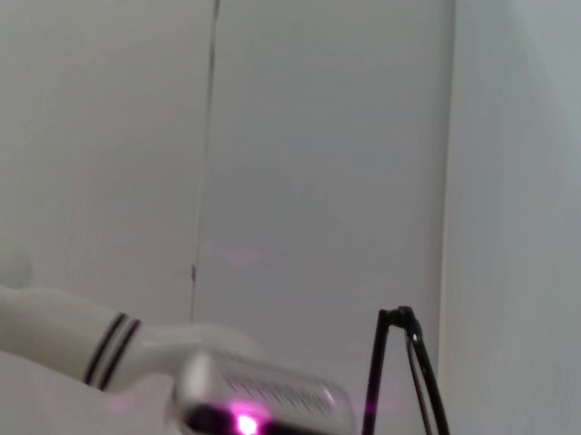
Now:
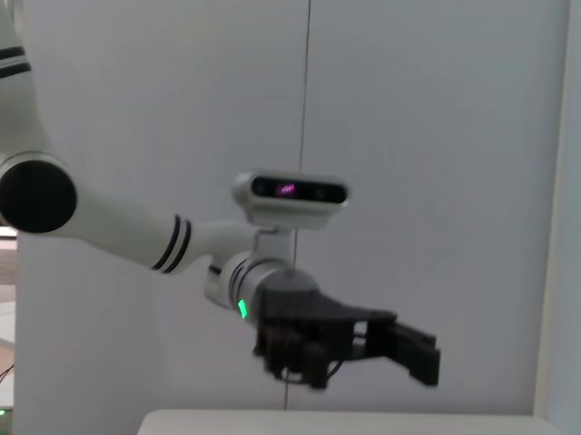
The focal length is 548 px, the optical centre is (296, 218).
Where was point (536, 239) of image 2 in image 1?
[428, 337]
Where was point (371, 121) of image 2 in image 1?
[268, 223]
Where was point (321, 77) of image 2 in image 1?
[218, 180]
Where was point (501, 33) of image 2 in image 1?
[388, 143]
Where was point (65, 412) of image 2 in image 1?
out of view
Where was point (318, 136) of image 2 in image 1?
[214, 237]
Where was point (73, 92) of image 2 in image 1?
out of view
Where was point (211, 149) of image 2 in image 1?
[101, 250]
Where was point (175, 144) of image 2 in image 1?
[62, 246]
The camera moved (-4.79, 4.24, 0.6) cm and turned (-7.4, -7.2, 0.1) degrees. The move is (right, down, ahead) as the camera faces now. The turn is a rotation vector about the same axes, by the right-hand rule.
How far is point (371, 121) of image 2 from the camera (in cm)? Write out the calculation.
Same point in image 1: (268, 223)
Lens distortion: small
Without the rotation = (268, 223) rotated by (7.4, 7.2, -0.1) degrees = (337, 152)
Shift in x = 337 − 371 = -34 px
Pixels from centre = 337 − 296 = 41 px
Depth = (focal length × move right − pixels from centre × move ahead) / shift = (548 × (-4.79) − 41 × 0.6) / (-34) = (-2624.92 − 24.6) / (-34) = -2649.52 / (-34) = 77.9 cm
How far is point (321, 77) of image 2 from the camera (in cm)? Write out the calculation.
Same point in image 1: (218, 180)
Lens distortion: small
Without the rotation = (218, 180) rotated by (7.4, 7.2, -0.1) degrees = (287, 109)
Shift in x = 287 − 321 = -34 px
Pixels from centre = 287 − 296 = -9 px
Depth = (focal length × move right − pixels from centre × move ahead) / shift = (548 × (-4.79) − (-9) × 0.6) / (-34) = (-2624.92 − (-5.4)) / (-34) = -2619.52 / (-34) = 77.0 cm
